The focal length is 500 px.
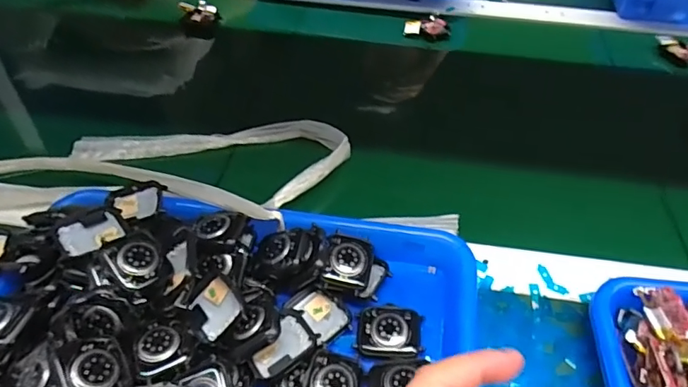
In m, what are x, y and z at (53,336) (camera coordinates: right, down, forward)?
(-0.175, 0.086, 0.328)

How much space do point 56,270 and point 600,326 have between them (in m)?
0.366

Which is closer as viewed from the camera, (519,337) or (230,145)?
(519,337)

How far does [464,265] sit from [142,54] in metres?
0.690

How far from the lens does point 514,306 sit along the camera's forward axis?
0.369 metres

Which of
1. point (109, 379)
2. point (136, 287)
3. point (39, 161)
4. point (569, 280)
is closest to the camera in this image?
point (109, 379)

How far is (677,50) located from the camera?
1.898ft

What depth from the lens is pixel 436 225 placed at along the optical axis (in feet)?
1.348

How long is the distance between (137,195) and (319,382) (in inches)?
8.10

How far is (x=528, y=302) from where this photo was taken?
0.371 meters

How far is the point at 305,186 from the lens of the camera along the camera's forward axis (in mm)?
433

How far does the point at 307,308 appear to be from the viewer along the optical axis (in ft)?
1.208

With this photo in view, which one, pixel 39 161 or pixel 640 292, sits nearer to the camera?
pixel 640 292

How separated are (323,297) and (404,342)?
0.067m

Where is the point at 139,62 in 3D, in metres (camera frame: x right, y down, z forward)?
(-0.336, -0.219, 0.849)

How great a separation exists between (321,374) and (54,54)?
0.710m

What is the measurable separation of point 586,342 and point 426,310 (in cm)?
11.6

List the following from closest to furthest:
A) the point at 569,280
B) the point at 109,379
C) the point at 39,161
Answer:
1. the point at 109,379
2. the point at 569,280
3. the point at 39,161

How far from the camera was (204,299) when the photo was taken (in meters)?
0.359

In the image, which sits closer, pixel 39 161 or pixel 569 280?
pixel 569 280

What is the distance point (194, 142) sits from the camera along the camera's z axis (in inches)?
19.40

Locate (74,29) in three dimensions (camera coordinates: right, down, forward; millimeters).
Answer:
(-388, -240, 748)

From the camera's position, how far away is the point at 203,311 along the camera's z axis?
1.170 ft
